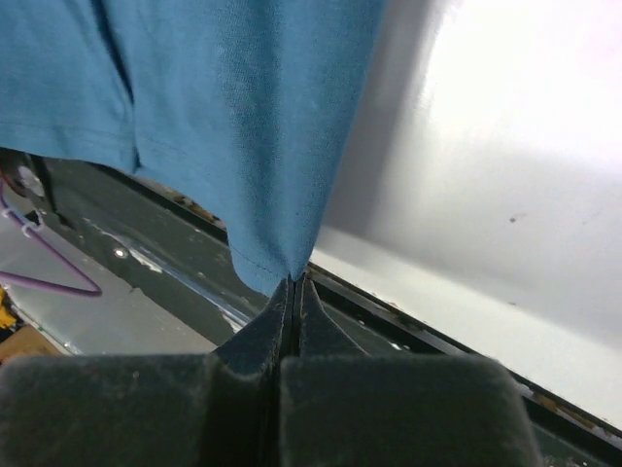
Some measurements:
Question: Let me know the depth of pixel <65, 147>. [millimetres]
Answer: Pixel <65, 147> sits about 222 millimetres away.

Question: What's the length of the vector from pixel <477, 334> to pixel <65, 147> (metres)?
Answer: I'd say 0.24 metres.

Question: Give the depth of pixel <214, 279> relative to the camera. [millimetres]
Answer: 262 millimetres, roughly.

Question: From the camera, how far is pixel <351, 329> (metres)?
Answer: The depth is 0.21 metres.

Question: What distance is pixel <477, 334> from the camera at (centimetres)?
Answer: It's about 16 centimetres away.

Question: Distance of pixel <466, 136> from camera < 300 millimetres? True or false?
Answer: True

